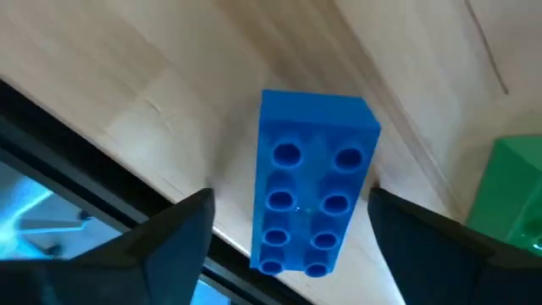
**Question:** For alignment with the green block at <508, 195>, would you move the gripper left or right?
**Answer:** right

**Question:** how far is the hand from the blue block at <313, 207> at the finger tips
**Answer:** 2 centimeters

